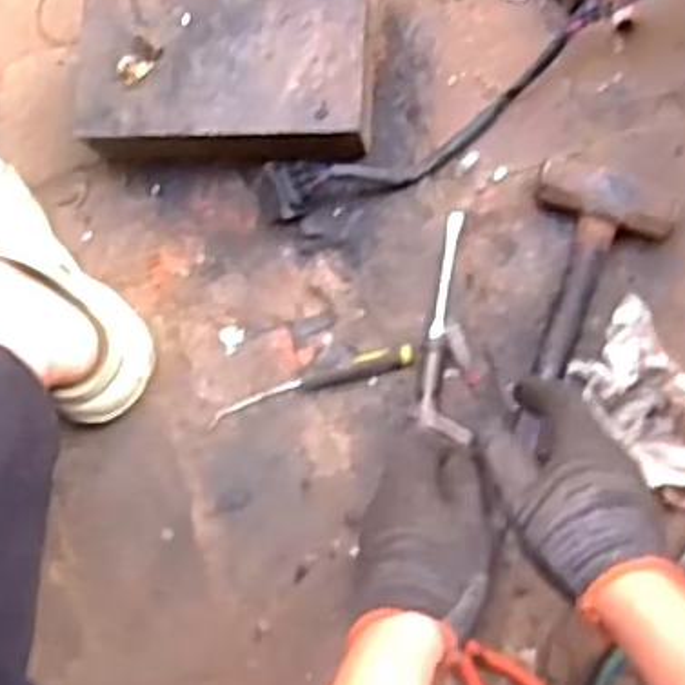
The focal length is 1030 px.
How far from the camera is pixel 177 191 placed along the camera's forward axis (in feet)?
2.722

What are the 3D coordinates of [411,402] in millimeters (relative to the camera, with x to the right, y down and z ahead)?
(53, 46, 791)

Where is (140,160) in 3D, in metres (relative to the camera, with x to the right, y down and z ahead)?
(-0.165, -0.149, 0.831)

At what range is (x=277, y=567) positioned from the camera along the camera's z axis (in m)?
0.798

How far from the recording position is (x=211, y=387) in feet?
2.684

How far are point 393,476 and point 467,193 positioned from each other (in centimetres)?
30.7

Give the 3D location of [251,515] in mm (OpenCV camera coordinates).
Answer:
(-71, 135, 804)

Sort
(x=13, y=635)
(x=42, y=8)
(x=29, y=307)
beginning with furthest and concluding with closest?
(x=42, y=8), (x=29, y=307), (x=13, y=635)

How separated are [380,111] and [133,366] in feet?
0.909

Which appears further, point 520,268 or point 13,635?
point 520,268

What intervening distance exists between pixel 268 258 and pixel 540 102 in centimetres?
24.4

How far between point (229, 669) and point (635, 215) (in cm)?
45.5

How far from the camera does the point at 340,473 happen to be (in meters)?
0.798

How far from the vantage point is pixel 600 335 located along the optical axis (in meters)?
0.766

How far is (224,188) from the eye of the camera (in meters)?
0.823

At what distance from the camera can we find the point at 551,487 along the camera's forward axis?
0.517m

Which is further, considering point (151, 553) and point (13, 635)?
point (151, 553)

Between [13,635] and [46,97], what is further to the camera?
[46,97]

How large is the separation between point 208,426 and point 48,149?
10.99 inches

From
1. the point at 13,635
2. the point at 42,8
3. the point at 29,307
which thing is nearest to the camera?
the point at 13,635

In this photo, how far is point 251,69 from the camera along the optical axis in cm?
76.7

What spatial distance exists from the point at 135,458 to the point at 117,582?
0.099 meters

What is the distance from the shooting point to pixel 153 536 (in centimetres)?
81.2
